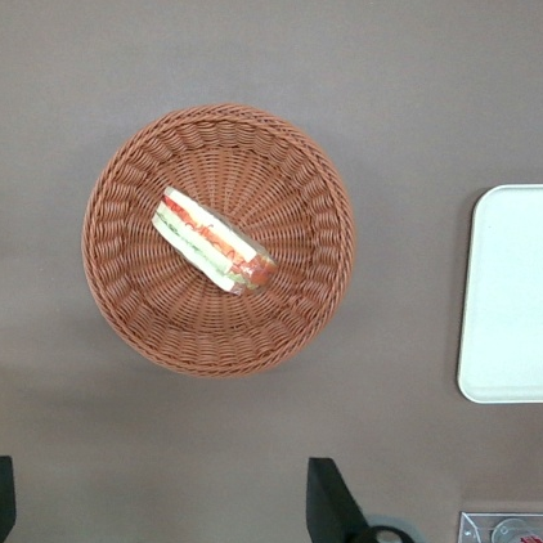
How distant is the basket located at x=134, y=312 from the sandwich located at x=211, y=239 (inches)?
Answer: ~5.7 inches
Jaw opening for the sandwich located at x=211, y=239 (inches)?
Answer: ~2.1 inches
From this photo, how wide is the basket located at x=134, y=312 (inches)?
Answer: ~11.4 inches
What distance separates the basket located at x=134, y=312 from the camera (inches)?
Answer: ~22.8 inches
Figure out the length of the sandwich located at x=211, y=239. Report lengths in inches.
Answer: ~5.6 inches
